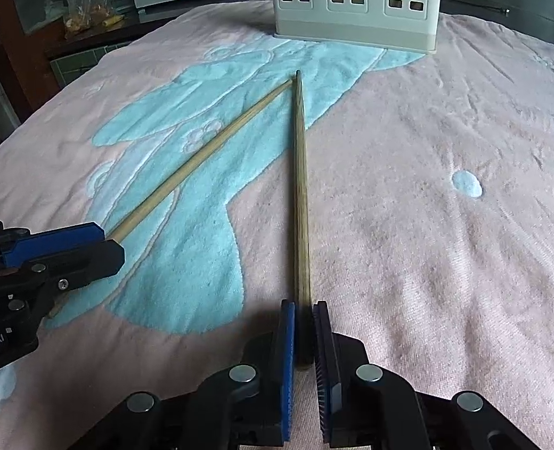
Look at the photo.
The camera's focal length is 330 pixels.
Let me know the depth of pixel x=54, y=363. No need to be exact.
5 in
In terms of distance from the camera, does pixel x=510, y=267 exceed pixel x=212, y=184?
nope
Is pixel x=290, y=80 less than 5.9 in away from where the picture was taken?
nope
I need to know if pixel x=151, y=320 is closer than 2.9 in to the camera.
nope
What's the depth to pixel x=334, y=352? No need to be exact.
3 in
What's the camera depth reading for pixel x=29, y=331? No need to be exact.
4 in
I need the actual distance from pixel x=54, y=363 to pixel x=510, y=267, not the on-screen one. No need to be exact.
9 in
